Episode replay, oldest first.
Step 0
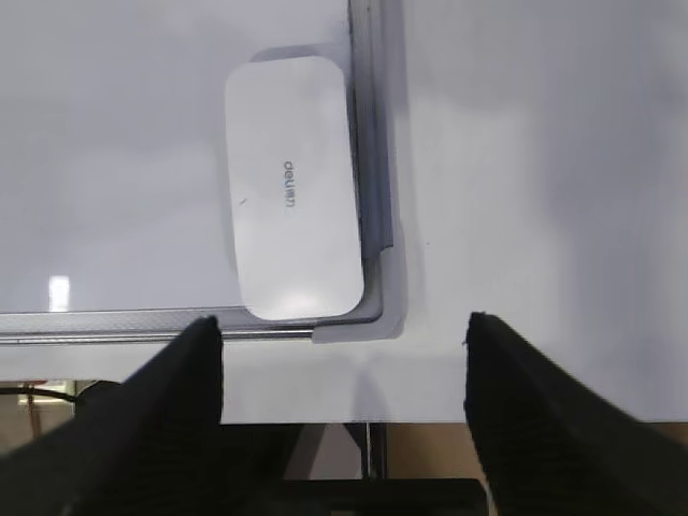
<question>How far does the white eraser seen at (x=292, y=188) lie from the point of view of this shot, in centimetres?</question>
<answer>25.4 centimetres</answer>
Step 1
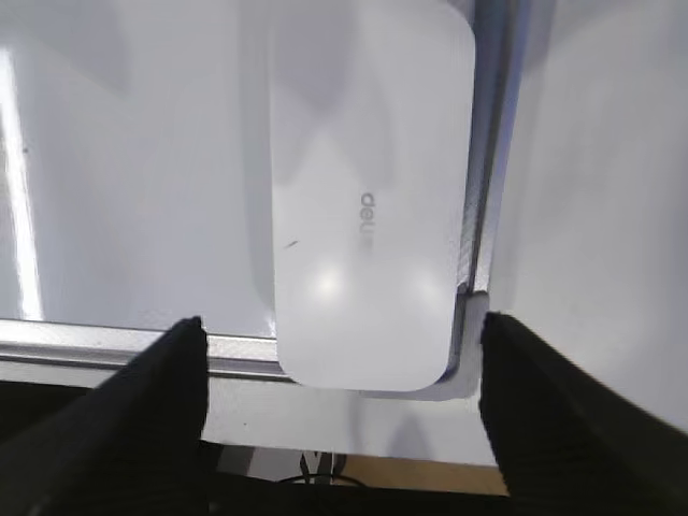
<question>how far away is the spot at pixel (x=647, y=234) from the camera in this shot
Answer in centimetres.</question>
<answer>20.9 centimetres</answer>
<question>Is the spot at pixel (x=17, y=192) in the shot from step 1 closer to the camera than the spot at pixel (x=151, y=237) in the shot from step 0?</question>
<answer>Yes</answer>
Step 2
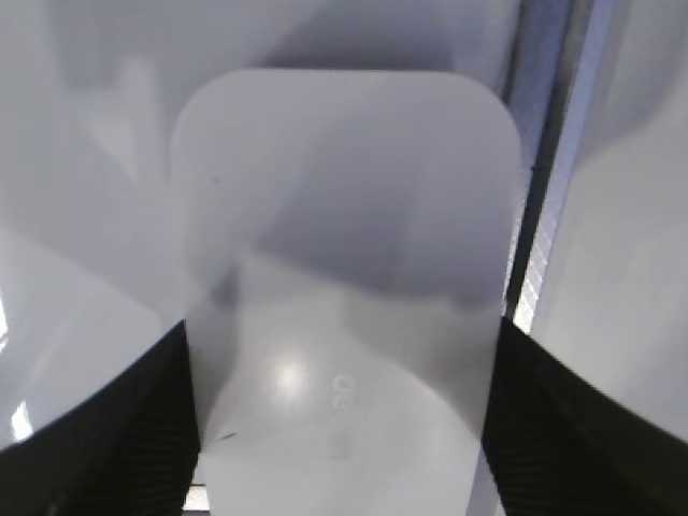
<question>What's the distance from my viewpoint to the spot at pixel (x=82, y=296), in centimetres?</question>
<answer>13.6 centimetres</answer>
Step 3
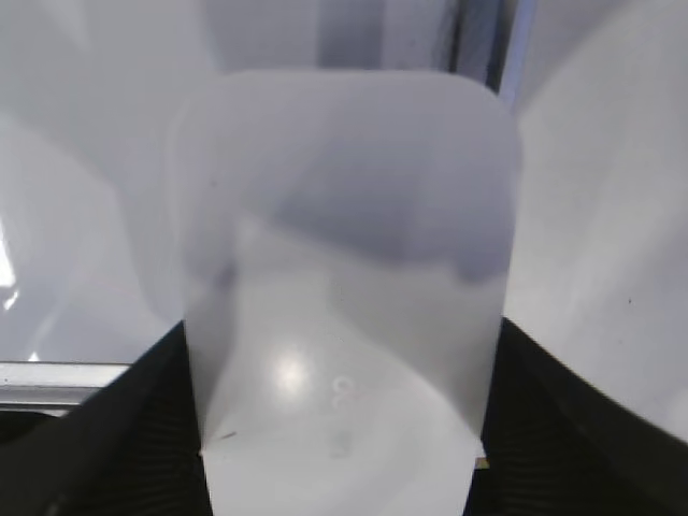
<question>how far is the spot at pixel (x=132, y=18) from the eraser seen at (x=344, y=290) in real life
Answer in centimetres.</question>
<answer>9.1 centimetres</answer>
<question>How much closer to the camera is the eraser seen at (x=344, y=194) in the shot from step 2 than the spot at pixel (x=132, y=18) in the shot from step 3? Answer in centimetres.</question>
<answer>4.1 centimetres</answer>
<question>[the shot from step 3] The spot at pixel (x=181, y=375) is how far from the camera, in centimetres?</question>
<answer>9.8 centimetres</answer>
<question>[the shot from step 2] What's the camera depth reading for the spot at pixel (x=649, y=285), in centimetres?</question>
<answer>15.0 centimetres</answer>
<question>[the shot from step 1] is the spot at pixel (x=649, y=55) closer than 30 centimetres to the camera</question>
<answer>Yes</answer>
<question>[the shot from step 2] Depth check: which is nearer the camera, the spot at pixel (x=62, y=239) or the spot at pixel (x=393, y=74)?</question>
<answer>The spot at pixel (x=393, y=74)</answer>
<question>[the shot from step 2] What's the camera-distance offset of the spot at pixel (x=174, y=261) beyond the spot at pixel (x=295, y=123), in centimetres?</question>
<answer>4.3 centimetres</answer>
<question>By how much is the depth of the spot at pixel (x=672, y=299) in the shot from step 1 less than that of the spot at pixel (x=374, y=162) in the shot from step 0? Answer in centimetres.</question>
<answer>6.8 centimetres</answer>
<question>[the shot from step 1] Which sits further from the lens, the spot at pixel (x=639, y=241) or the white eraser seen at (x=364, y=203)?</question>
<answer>The spot at pixel (x=639, y=241)</answer>
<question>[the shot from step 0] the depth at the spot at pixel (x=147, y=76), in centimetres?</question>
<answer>30.4 centimetres</answer>
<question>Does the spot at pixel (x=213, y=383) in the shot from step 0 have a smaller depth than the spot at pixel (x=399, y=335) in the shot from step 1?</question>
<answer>Yes</answer>
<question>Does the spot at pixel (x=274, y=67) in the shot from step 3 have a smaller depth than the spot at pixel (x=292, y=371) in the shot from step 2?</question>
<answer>No</answer>
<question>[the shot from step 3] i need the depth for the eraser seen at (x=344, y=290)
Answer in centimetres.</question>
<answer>10.1 centimetres</answer>
